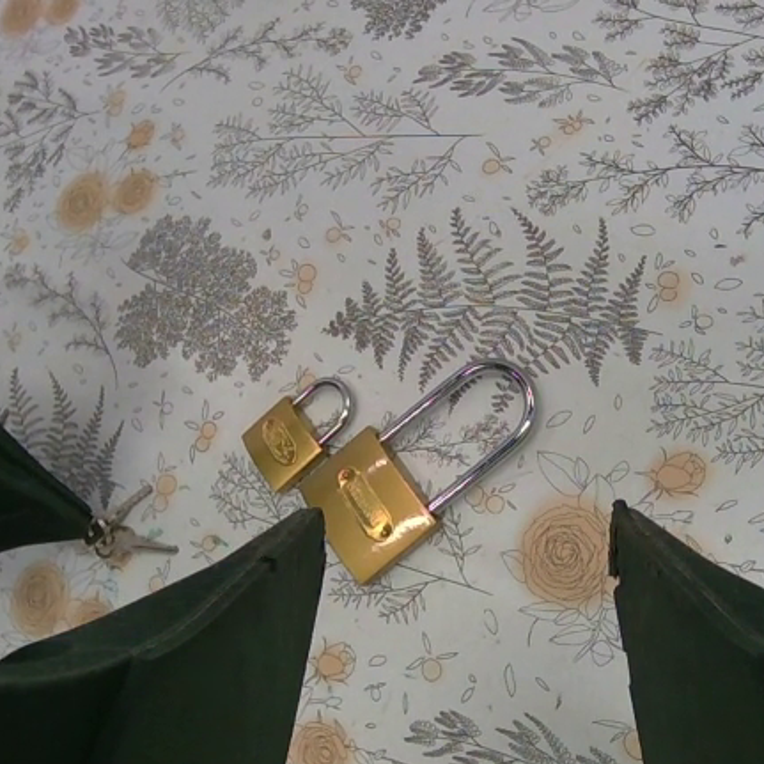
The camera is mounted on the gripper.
[request] Camera-to-smaller padlock at pixel <284, 447> range (cm)? Digits only.
[reply] 32.9
[request] Which direction and how far sideways to align the fingertips with the smaller padlock at pixel <284, 447> (cm)? Digits only. Positive means left.
[reply] 8.8
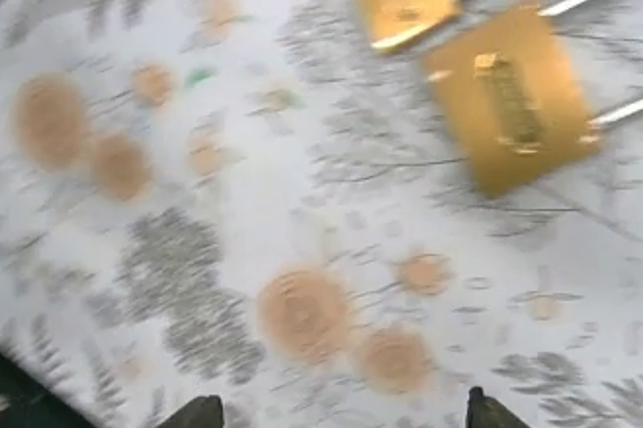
[request] Camera-to-long-shackled padlock at pixel <503, 85> range (cm)? Digits only.
[reply] 26.1
[request] Which direction and how far sideways to align the fingertips with the long-shackled padlock at pixel <503, 85> (cm)? Digits only. Positive means left.
[reply] -5.3
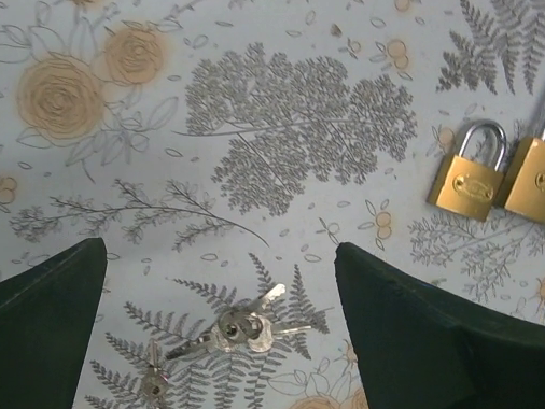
[request] Camera-to-long-shackled padlock at pixel <539, 185> range (cm)? Digits only.
[reply] 24.5
[request] Which direction and how far sideways to align the fingertips with the long-shackled padlock at pixel <539, 185> (cm)? Digits only. Use signs: + is left.
[reply] -18.6
